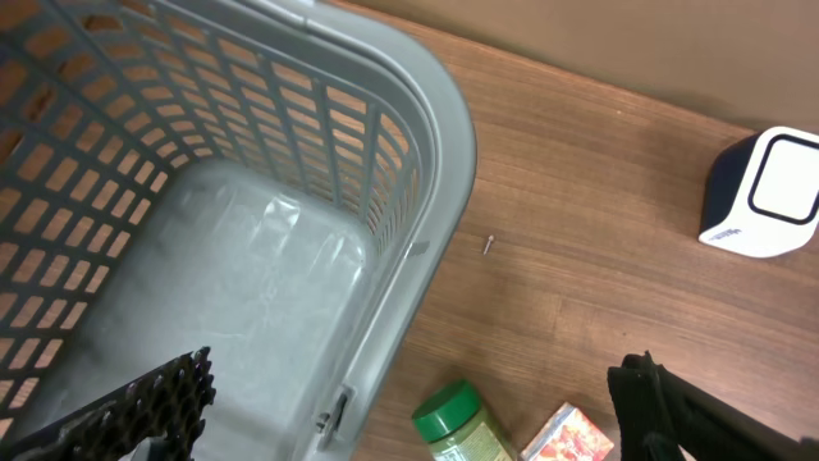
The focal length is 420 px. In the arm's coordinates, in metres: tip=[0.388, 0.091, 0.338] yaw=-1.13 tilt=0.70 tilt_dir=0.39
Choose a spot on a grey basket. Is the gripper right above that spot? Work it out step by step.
Grey basket: at (158, 88)
Where the gripper would land: (397, 360)
Error right in the image ≈ -0.193 m
Error up in the image ≈ 0.197 m
Image right, in the arm's axes = (cos(yaw), sin(yaw)) = (cos(-1.13), sin(-1.13)) = (0.427, -0.904)
Image up, in the arm's axes = (-sin(yaw), cos(yaw)) = (0.904, 0.427)
Move = error right × image right + error up × image up = -0.193 × (0.427, -0.904) + 0.197 × (0.904, 0.427) = (0.096, 0.259) m
Target = tip + move = (0.388, 0.091) + (0.096, 0.259) = (0.484, 0.350) m
Distance to move = √(0.096² + 0.259²) = 0.276 m
Lined up (within 0.02 m)? 0.276 ≥ 0.02, so no
